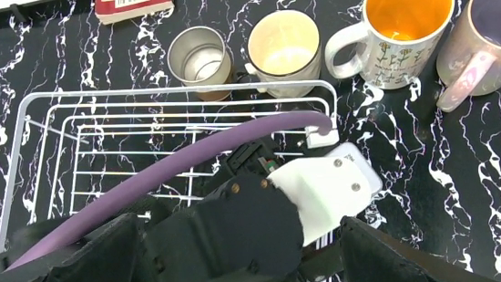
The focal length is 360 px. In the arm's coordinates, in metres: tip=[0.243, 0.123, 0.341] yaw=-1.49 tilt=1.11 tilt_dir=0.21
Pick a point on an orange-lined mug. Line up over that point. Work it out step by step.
Orange-lined mug: pixel (407, 6)
Going straight down, the gripper lands at: (249, 229)
Offset right in the picture ~ 0.137 m
Offset up in the picture ~ 0.266 m
Picture right, in the arm's axes = (cos(yaw), sin(yaw)) = (cos(-1.49), sin(-1.49)) = (0.081, -0.997)
Picture up, in the arm's axes = (-sin(yaw), cos(yaw)) = (0.997, 0.081)
Move = offset right * picture right + offset up * picture up = 0.137 * (0.081, -0.997) + 0.266 * (0.997, 0.081) = (0.276, -0.115) m
Target = tip + move = (0.243, 0.123) + (0.276, -0.115) = (0.519, 0.008) m
Distance to move = sqrt(0.276**2 + (-0.115)**2) = 0.299 m
Lined up before the move (within 0.02 m)? 0.299 >= 0.02, so no
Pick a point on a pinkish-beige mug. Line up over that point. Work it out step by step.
Pinkish-beige mug: pixel (485, 51)
Going straight down, the gripper lands at: (249, 229)
Offset right in the picture ~ 0.194 m
Offset up in the picture ~ 0.183 m
Picture right, in the arm's axes = (cos(yaw), sin(yaw)) = (cos(-1.49), sin(-1.49)) = (0.081, -0.997)
Picture up, in the arm's axes = (-sin(yaw), cos(yaw)) = (0.997, 0.081)
Move = offset right * picture right + offset up * picture up = 0.194 * (0.081, -0.997) + 0.183 * (0.997, 0.081) = (0.198, -0.179) m
Target = tip + move = (0.243, 0.123) + (0.198, -0.179) = (0.441, -0.056) m
Distance to move = sqrt(0.198**2 + (-0.179)**2) = 0.267 m
Lined up before the move (within 0.02 m)? 0.267 >= 0.02, so no
